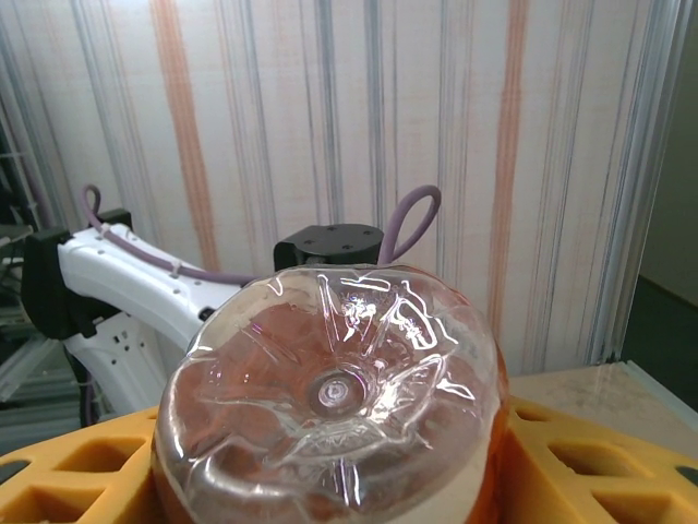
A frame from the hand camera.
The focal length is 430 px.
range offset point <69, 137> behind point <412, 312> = 22.2 inches
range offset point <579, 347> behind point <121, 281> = 21.0 inches
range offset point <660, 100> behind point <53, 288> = 12.0 inches
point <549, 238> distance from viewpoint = 31.5 inches
